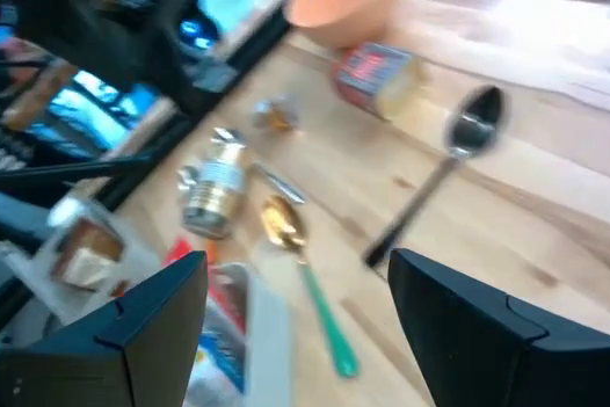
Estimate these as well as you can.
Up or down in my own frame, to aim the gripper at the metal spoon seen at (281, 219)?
Down.
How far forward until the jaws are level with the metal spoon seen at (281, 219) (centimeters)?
28 cm forward.
